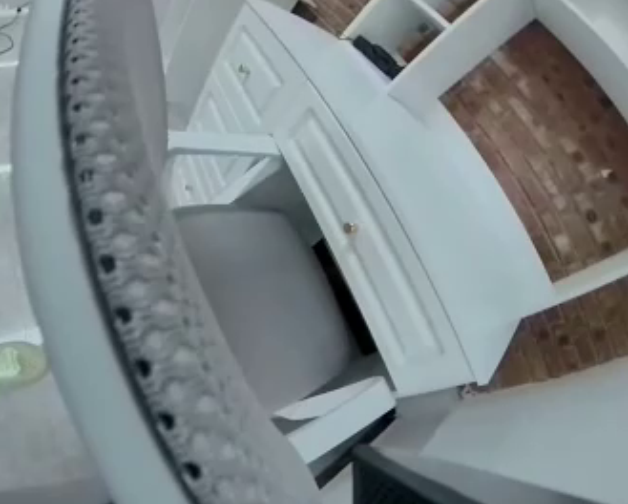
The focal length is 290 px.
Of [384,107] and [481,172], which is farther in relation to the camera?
[481,172]

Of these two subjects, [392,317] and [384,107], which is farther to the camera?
[384,107]

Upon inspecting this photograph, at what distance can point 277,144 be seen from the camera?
617mm

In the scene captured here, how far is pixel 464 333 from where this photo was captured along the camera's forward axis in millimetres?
391

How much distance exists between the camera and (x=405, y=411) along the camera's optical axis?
1080mm

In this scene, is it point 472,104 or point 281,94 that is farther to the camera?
point 472,104

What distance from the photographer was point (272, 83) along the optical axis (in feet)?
2.004

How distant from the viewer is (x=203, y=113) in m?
0.843

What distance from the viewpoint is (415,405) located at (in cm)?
106.4

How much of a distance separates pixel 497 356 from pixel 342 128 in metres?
0.473

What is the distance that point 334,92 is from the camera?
55.5cm

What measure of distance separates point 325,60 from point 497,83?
61.7cm

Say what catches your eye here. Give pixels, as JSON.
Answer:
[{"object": "backrest", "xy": [115, 249]}]

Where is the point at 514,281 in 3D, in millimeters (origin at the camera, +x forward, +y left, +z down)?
(646, -509, 58)

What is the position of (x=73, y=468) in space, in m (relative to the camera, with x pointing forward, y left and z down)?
(0.486, 0.665, 0.565)

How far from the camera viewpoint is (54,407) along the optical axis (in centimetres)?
54.5

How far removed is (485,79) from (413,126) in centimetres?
41.8

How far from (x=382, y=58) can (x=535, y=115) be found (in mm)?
513
